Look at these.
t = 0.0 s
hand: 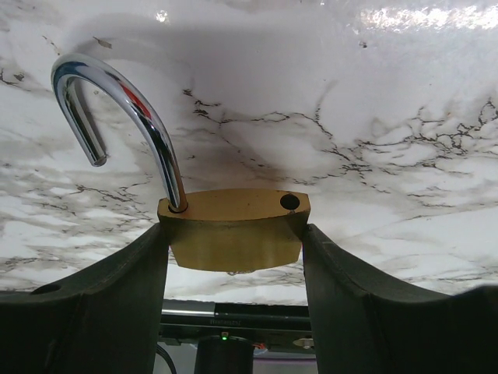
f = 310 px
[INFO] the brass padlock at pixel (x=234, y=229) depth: 13 cm
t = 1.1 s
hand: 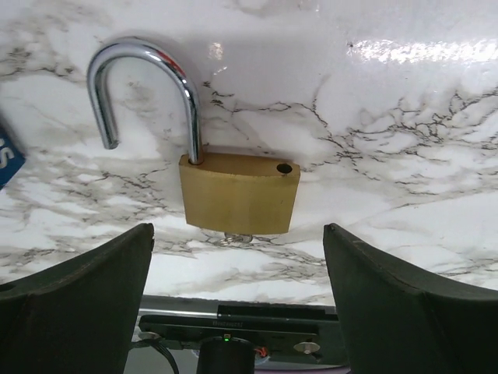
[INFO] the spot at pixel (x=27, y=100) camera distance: 16 cm
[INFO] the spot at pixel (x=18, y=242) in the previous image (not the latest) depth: 22 cm
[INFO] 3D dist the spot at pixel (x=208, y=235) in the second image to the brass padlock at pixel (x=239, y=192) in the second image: 7 cm
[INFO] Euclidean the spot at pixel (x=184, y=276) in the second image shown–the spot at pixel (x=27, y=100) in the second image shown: 18 cm
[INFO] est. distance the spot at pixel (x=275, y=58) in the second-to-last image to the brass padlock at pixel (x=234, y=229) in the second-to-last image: 7 cm
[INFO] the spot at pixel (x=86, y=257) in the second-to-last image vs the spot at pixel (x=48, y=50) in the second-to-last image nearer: the spot at pixel (x=48, y=50) in the second-to-last image
